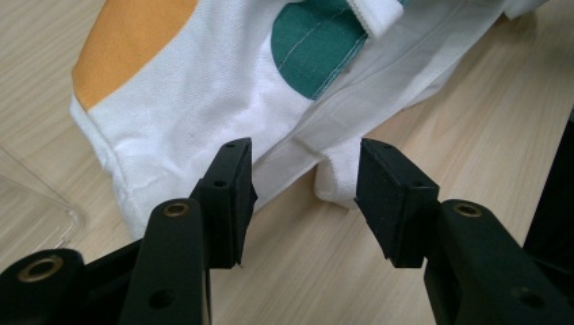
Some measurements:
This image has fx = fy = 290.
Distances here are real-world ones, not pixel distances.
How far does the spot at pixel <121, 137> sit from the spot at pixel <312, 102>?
90 mm
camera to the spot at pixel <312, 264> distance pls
148 mm
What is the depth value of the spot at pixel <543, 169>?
174 mm
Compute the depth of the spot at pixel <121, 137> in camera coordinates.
131 mm
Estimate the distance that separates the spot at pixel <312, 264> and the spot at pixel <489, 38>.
215 mm
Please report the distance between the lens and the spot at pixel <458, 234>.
64 mm
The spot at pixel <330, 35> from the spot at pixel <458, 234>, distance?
110 mm
